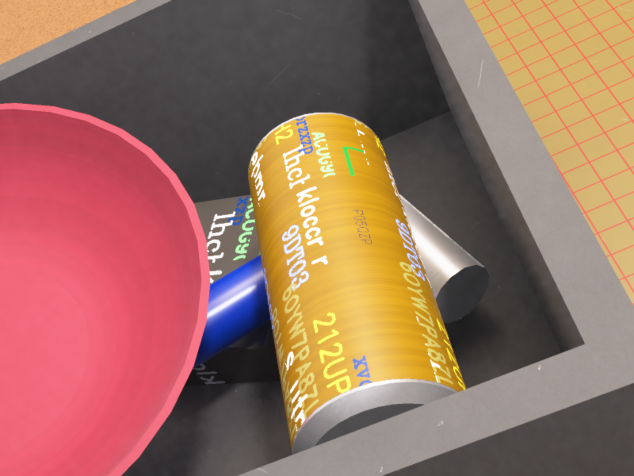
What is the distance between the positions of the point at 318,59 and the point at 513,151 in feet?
0.60

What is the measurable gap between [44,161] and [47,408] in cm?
9.9

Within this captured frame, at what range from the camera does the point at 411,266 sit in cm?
28.7

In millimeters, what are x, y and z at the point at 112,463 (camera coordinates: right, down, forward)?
(-64, 70, 288)

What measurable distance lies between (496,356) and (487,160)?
9.1 centimetres

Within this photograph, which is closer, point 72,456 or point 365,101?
point 72,456

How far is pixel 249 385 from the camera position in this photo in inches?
15.60

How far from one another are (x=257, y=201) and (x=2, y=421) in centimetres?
12.0

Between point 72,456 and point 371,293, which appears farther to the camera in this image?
point 72,456

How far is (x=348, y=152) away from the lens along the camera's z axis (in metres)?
0.32

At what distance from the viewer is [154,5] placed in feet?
1.29

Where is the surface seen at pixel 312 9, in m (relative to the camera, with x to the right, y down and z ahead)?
(-0.002, -0.100, 0.406)

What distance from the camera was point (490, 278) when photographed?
1.257 ft

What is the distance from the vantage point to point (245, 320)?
1.170 ft

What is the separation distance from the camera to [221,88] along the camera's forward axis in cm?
42.6

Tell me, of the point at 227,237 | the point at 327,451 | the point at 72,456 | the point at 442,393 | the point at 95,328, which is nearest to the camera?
the point at 327,451

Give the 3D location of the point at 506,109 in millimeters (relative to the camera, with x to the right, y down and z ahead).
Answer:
(56, -38, 271)

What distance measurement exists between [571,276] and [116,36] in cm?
24.7

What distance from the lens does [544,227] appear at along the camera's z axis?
239mm

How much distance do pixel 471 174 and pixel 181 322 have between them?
0.559 ft

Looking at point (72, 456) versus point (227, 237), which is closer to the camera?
point (72, 456)

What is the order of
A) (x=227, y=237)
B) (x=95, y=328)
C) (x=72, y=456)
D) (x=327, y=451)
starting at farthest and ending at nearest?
(x=227, y=237)
(x=95, y=328)
(x=72, y=456)
(x=327, y=451)

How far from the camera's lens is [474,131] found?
312mm
